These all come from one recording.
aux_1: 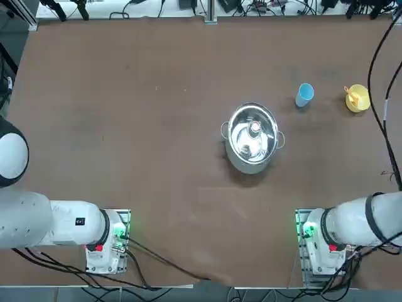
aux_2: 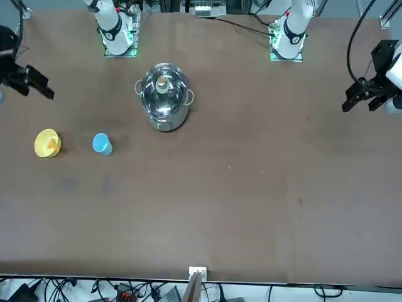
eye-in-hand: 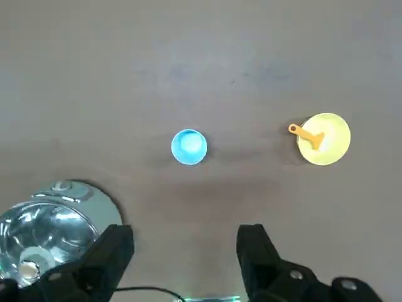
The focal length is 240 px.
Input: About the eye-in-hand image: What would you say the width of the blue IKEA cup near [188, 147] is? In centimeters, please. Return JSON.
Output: {"result_cm": 8.2}
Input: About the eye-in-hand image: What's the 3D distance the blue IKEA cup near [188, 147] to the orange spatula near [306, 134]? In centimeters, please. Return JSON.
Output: {"result_cm": 27.7}
